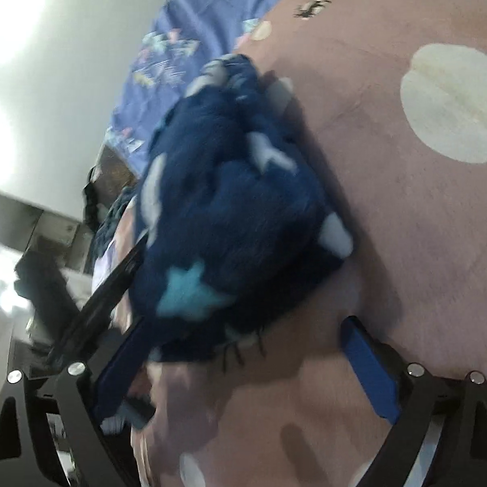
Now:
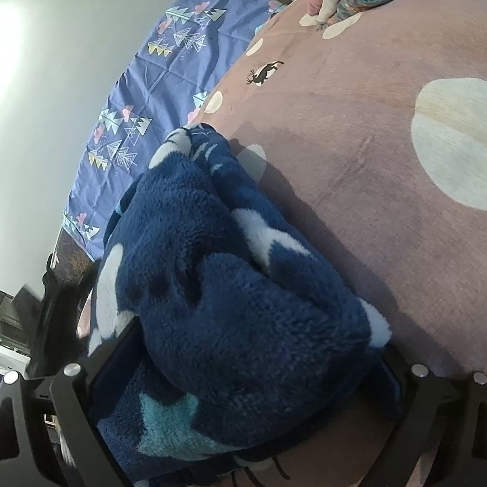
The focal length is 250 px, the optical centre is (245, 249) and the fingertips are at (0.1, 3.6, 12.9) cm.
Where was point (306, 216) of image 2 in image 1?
[310, 140]
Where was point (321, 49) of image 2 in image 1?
[355, 0]
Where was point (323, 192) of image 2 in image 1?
[326, 123]
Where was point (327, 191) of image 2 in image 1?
[329, 122]
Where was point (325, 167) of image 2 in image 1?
[331, 103]
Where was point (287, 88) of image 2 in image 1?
[321, 31]
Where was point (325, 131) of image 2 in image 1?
[338, 73]
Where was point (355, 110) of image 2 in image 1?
[364, 60]
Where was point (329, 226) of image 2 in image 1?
[324, 149]
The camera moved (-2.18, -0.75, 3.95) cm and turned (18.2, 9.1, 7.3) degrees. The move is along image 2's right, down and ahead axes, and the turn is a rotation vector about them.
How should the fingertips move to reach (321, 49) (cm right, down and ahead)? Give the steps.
Match in image 1: (355, 0)
Lens distortion: too large to triangulate
Estimated depth ≈ 16.8 cm
Right of the camera ≈ 7.0 cm
Down from the camera ≈ -18.6 cm
Offset = (right, down, depth) - fingertips = (7.0, -18.6, 16.8) - (0.1, 3.6, 12.9) = (6.9, -22.2, 3.9) cm
If I closed now, would that point be between the fingertips? no
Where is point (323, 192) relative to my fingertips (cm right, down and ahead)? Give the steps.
Match in image 1: (326, 123)
Lens distortion: too large to triangulate
Estimated depth ≈ 13.1 cm
Right of the camera ≈ 4.3 cm
Down from the camera ≈ -3.2 cm
Offset = (right, down, depth) - fingertips = (4.3, -3.2, 13.1) - (0.1, 3.6, 12.9) = (4.2, -6.8, 0.2) cm
If I closed now, would that point be between the fingertips? no
